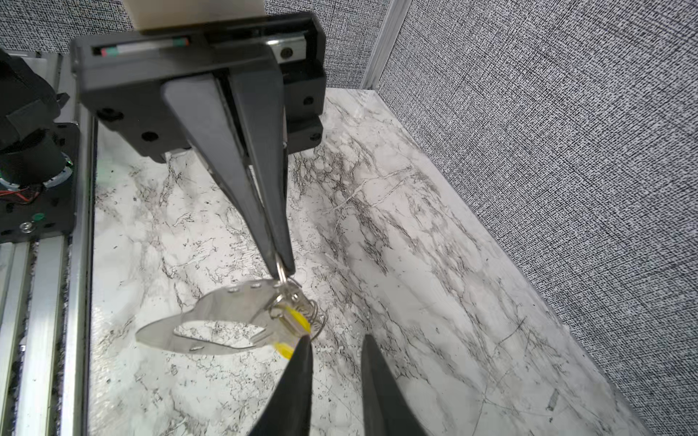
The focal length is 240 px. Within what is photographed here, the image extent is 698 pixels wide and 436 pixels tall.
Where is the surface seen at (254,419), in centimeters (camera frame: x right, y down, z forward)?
(-9.1, 21.6, 26.7)

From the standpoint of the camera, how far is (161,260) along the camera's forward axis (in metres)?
0.33

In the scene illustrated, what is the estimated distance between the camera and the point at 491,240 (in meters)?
0.57

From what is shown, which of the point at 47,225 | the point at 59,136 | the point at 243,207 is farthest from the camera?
the point at 59,136

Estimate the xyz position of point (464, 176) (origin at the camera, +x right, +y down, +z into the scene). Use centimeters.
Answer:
(33.5, -8.0, 65.1)

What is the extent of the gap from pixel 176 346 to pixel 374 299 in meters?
0.27

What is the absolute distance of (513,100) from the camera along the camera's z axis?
0.54m

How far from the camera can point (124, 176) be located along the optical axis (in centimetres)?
38.2

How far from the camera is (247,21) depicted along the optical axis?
0.11 m

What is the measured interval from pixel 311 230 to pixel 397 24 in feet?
2.23

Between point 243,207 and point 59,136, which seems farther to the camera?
point 59,136

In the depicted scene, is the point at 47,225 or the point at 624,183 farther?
the point at 624,183

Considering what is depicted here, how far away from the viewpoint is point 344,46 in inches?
29.44

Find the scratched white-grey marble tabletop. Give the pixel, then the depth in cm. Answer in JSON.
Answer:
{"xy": [415, 283], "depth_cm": 43.2}

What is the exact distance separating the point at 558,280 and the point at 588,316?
0.235 ft

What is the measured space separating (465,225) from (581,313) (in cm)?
26.0

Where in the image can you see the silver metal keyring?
[226,305]

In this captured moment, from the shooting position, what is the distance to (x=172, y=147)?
0.13 meters

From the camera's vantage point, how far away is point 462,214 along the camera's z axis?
0.59 metres
